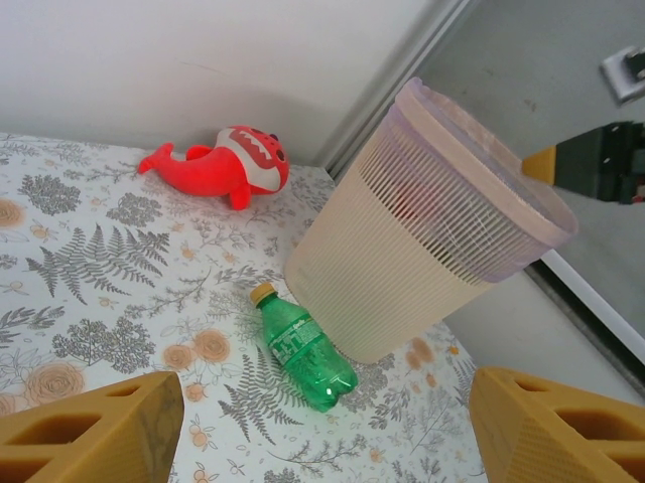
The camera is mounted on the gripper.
### teleop here, will the green bottle fit between the pads at 3 cm open?
nope

### Along its longest axis, how long is the green bottle (centimeters)? Roughly is fine. Tell me briefly.
Lengthwise, the green bottle comes in at around 15 cm.

### Out of the green bottle and the red toy, which one is the farther away? Use a full sentence.
Of the two, the green bottle and the red toy, the farther is the red toy.

